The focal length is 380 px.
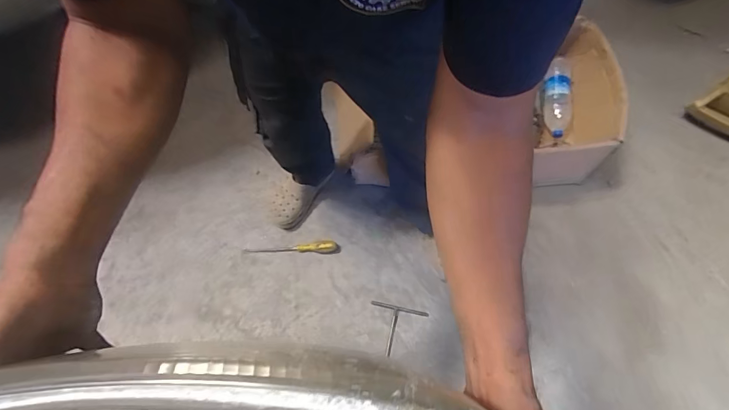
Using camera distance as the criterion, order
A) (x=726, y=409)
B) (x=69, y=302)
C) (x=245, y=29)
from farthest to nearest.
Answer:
(x=726, y=409)
(x=245, y=29)
(x=69, y=302)

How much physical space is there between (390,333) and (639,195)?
878mm

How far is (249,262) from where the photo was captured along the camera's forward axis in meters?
1.13

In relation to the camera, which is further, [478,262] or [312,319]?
[312,319]

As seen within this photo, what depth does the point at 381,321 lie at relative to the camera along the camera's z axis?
3.532 feet

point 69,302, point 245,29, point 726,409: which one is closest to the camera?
point 69,302

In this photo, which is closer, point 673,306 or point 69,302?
point 69,302

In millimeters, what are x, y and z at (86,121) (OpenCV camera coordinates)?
(-236, -70, 326)

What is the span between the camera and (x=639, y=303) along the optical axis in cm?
110.1

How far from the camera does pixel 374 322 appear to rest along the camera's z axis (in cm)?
107.9

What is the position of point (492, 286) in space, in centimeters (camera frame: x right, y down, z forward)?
(11.3, 7.2, 33.7)

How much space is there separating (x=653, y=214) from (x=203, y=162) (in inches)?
53.80

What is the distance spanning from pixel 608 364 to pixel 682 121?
83.2 cm

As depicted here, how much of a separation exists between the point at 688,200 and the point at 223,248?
1.42 metres

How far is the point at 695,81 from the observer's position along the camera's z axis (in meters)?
1.28

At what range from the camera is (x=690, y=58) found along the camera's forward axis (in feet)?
4.39

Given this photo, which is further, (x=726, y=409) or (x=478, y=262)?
(x=726, y=409)

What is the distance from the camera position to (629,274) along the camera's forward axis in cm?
113.1

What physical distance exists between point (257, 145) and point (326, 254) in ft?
1.34

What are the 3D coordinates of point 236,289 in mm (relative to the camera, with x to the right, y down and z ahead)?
(-374, 248, 1115)

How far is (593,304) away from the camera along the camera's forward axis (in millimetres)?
1124

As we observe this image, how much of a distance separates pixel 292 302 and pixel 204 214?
36.3cm

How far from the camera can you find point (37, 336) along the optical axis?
292 millimetres
